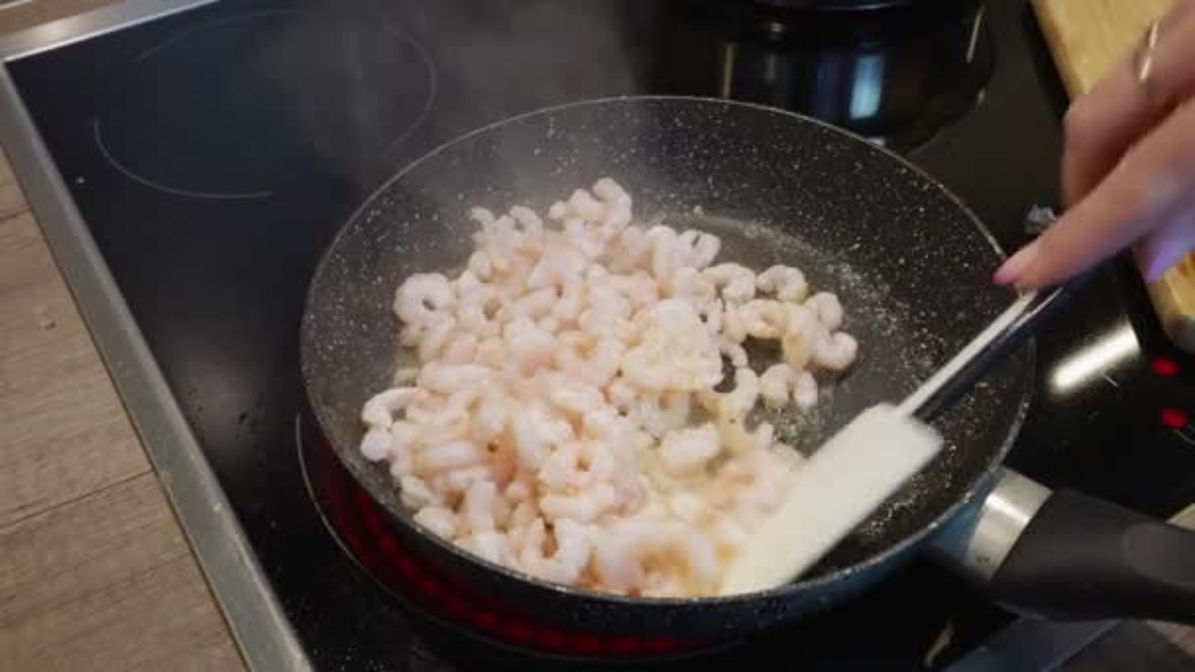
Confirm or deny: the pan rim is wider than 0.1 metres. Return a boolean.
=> true
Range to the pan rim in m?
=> 0.537 metres
